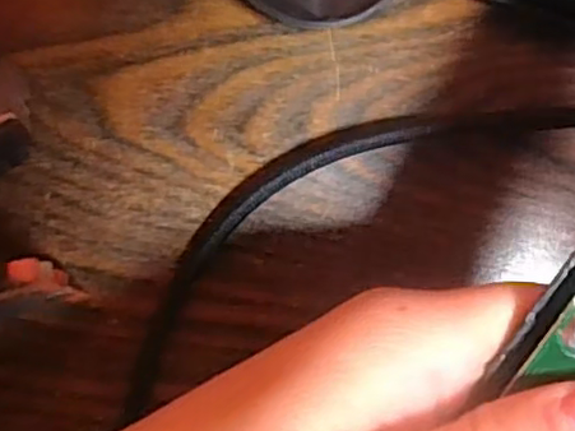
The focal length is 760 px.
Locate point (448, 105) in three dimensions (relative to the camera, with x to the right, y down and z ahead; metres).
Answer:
(0.042, -0.029, 0.197)

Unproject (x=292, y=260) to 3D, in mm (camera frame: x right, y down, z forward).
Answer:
(1, 11, 195)

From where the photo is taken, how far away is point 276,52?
0.19 metres

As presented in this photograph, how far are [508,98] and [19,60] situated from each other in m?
0.12

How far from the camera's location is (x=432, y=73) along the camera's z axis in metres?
0.20

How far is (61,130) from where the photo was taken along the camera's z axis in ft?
0.62

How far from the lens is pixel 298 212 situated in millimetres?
194

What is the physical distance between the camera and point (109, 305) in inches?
7.52

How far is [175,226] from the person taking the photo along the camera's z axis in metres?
0.19

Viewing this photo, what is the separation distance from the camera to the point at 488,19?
19.7 cm

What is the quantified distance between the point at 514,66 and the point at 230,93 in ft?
0.25

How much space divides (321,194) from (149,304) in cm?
5.0

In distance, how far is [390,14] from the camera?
195 millimetres

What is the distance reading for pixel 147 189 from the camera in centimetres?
19.2

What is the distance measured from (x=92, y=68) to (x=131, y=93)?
0.45 inches

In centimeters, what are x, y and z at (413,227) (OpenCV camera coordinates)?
(3.3, 0.3, 19.7)

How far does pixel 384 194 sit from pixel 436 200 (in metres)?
0.01
